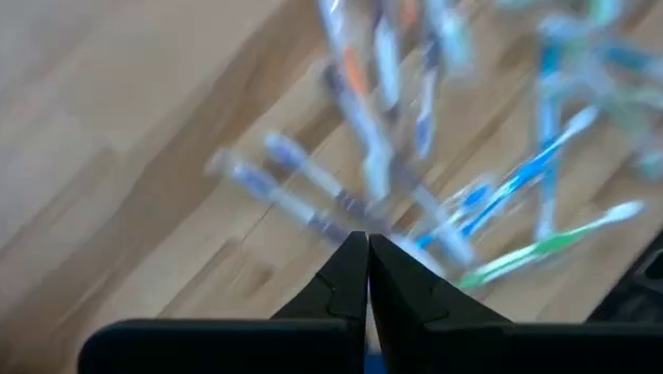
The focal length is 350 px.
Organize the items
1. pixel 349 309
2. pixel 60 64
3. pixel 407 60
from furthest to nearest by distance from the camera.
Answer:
pixel 407 60
pixel 60 64
pixel 349 309

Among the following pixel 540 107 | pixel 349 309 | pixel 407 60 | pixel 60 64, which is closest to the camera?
pixel 349 309

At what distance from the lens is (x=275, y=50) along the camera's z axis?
0.233 metres

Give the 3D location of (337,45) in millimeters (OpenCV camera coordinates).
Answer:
(5, -99, 243)

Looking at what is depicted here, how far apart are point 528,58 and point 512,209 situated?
127 mm

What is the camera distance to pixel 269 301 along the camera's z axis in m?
0.250

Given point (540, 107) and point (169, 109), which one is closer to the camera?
point (169, 109)

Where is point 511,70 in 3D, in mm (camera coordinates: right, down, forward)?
(148, -95, 282)

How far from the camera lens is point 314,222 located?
251 mm

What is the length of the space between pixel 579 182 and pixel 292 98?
0.272m

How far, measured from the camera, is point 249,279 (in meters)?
0.244

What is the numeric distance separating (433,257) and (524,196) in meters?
0.100

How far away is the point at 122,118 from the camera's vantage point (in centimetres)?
21.3

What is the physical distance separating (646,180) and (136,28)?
18.01 inches

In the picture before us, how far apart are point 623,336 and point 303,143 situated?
220mm

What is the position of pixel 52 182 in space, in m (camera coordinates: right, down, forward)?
(-0.168, -0.003, 0.207)

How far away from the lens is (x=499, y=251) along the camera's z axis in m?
0.298

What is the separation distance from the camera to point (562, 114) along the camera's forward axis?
29.9 cm

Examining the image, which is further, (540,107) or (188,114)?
(540,107)

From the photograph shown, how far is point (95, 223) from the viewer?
21.5cm

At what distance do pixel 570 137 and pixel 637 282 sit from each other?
16.4 cm

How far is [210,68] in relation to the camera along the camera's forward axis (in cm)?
22.4
